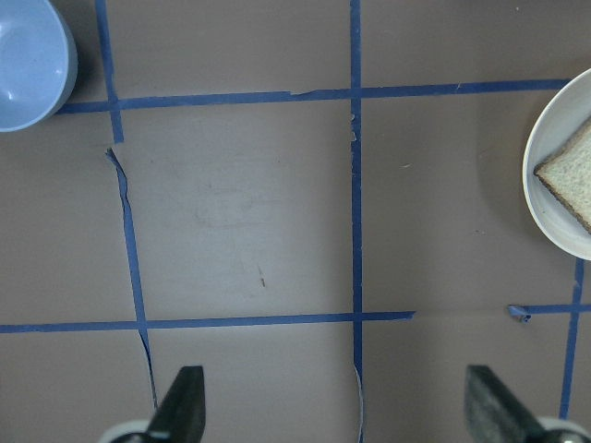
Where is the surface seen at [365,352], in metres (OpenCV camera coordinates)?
(0.076, 0.146, 0.484)

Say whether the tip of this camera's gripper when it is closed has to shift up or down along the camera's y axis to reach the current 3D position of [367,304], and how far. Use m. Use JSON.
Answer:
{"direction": "down", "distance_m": 0.031}

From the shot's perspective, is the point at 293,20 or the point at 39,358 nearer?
the point at 293,20

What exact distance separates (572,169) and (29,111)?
0.531m

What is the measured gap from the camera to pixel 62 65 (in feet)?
1.345

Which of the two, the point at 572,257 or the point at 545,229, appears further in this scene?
the point at 572,257

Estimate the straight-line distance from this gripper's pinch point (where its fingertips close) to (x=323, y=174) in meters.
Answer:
0.300

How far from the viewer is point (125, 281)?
466mm

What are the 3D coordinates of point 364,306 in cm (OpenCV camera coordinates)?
(7.3, 9.2, 47.2)

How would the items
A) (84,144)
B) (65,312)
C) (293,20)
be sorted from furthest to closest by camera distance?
(65,312) → (84,144) → (293,20)

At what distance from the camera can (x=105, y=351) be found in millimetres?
485

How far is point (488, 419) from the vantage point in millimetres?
127

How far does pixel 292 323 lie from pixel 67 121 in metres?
0.314

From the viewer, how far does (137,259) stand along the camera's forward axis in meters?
0.461

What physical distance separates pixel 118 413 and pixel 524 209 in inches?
20.06

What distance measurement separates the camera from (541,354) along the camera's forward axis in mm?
484

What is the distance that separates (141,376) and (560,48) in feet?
1.834

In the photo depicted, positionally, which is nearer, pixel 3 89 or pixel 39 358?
pixel 3 89

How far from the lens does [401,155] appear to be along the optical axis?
1.428 feet

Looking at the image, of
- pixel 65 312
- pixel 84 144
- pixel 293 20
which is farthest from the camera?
pixel 65 312

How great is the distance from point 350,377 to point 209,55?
378mm

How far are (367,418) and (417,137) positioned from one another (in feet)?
1.069

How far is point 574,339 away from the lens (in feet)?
1.574

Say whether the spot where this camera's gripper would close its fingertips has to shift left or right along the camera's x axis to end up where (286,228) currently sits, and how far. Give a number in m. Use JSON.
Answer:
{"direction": "left", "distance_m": 0.024}

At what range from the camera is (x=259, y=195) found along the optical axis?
44.5 cm

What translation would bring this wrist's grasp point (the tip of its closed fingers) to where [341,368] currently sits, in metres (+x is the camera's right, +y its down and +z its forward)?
(0.037, 0.109, 0.328)

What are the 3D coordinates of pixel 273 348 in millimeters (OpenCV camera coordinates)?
(-27, 141, 483)
